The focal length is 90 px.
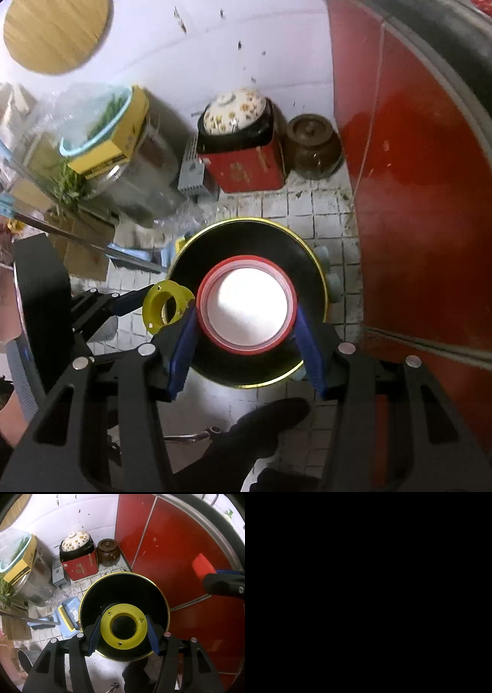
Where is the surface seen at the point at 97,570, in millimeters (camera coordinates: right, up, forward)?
(-218, 200, 770)

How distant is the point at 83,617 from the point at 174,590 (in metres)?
0.368

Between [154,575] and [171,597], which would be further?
[154,575]

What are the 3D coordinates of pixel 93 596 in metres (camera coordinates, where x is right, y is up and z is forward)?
(-0.090, -0.009, 0.276)

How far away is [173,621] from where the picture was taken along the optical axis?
17.31 inches

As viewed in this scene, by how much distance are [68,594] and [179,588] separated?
791mm

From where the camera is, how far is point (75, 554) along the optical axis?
1.730 feet

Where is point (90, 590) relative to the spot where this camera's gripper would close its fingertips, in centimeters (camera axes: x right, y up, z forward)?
(-8.6, 4.2, 10.8)

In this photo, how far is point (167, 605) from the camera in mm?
242

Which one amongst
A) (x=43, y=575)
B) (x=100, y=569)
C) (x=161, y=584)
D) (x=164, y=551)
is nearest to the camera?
(x=164, y=551)

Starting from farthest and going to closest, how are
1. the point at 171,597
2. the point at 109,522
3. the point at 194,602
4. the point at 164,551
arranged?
the point at 109,522, the point at 171,597, the point at 164,551, the point at 194,602

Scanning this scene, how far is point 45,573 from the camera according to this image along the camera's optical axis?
0.535 meters

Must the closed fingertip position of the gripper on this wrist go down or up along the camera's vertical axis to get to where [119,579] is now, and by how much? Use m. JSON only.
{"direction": "up", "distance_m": 0.079}

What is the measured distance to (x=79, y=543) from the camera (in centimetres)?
50.3

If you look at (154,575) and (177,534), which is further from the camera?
(154,575)

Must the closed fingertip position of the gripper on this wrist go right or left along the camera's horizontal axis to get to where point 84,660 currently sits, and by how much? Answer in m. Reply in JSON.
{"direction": "left", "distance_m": 0.027}

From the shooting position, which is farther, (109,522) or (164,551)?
(109,522)

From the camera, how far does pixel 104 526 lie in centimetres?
65.4

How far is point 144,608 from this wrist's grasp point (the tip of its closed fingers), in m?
0.263

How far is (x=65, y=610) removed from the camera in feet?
2.017

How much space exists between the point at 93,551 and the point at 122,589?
398mm

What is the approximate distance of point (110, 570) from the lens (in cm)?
83.6

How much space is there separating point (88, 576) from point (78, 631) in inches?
18.66

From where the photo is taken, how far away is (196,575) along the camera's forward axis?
23.5cm

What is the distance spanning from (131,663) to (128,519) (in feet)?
3.232

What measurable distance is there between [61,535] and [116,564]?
0.580m

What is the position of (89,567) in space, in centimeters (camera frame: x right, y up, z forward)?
(-26.3, 20.3, 68.3)
